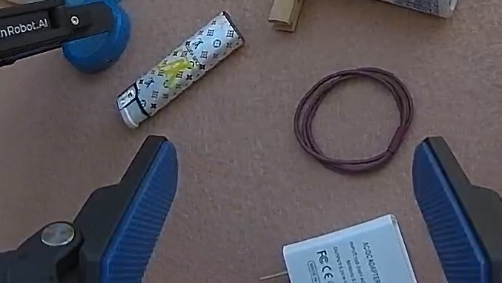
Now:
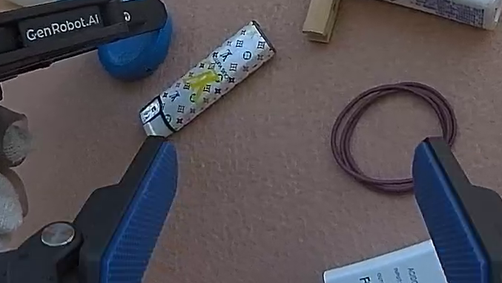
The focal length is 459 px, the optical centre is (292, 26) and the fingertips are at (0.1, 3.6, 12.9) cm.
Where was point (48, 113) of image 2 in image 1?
[29, 102]
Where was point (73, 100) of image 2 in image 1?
[54, 90]
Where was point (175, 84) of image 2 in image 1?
[150, 71]
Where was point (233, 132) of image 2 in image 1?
[203, 117]
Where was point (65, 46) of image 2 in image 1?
[21, 45]
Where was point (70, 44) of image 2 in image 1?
[24, 44]
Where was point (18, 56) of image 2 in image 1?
out of view
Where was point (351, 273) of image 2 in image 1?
[308, 247]
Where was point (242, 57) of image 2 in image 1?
[212, 45]
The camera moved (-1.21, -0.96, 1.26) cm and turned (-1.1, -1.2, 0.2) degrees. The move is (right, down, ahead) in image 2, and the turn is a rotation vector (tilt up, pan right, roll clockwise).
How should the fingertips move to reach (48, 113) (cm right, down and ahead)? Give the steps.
Match in image 1: (29, 102)
Lens distortion: large, but it has little effect on this depth
With the camera's turn undone = (29, 102) rotated by (1.1, 1.2, -0.2) degrees = (43, 93)
Disparity in y = 93 - 113 = -20 px
Pixels from centre = 93 - 26 = 67 px
Depth = (focal length × move down - pixels from centre × move ahead) / disparity = (459 × (-0.96) - 67 × 1.26) / (-20) = (-440.64 - 84.42) / (-20) = -525.06 / (-20) = 26.3 cm
Right of the camera ≈ -15.8 cm
Down from the camera ≈ 5.6 cm
From the fingertips = (right, down, depth) - fingertips = (-15.8, 5.6, 26.3) - (0.1, 3.6, 12.9) = (-15.9, 2.0, 13.4) cm
Between the fingers? no
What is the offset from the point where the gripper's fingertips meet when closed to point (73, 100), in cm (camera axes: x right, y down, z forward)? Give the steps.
Match in image 1: (54, 90)
Lens distortion: large, but it has little effect on this depth
With the camera's turn undone = (54, 90) rotated by (1.1, 1.2, -0.2) degrees = (67, 81)
Disparity in y = 81 - 100 = -19 px
Pixels from centre = 81 - 26 = 55 px
Depth = (focal length × move down - pixels from centre × move ahead) / disparity = (459 × (-0.96) - 55 × 1.26) / (-19) = (-440.64 - 69.3) / (-19) = -509.94 / (-19) = 26.8 cm
Right of the camera ≈ -14.1 cm
Down from the camera ≈ 4.7 cm
From the fingertips = (right, down, depth) - fingertips = (-14.1, 4.7, 26.8) - (0.1, 3.6, 12.9) = (-14.2, 1.1, 13.9) cm
Between the fingers? no
